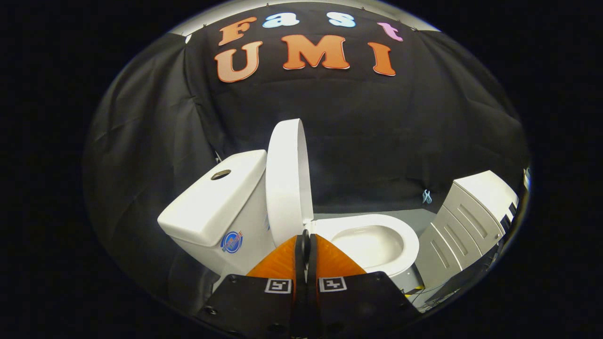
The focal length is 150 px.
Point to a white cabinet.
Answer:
[464, 221]

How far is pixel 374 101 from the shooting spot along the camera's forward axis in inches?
30.47

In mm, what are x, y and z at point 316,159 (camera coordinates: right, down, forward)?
(70, -124, 1036)

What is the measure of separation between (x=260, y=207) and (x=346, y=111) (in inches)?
30.95

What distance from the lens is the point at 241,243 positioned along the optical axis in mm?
260

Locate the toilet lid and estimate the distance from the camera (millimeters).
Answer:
(287,181), 140 millimeters

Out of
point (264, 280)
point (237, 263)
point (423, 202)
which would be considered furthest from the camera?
point (423, 202)

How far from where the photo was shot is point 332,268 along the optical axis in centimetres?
8.5

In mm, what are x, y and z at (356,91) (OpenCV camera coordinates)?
(297, -573, 746)

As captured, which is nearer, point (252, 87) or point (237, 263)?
point (237, 263)

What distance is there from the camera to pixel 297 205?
0.454ft

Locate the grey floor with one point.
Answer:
(377, 212)

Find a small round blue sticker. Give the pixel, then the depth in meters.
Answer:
(232, 242), 0.235 meters

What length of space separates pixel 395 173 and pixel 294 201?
1.151 m

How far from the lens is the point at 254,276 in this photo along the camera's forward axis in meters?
0.073

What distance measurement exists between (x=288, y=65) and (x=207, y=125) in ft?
2.290

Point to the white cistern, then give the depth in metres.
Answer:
(214, 202), 0.229 metres

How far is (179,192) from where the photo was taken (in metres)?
0.748

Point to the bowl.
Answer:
[370, 245]

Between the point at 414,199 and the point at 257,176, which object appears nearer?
the point at 257,176

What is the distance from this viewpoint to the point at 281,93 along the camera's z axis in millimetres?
776

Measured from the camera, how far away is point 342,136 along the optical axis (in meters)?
0.919

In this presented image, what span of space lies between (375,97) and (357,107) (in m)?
0.146
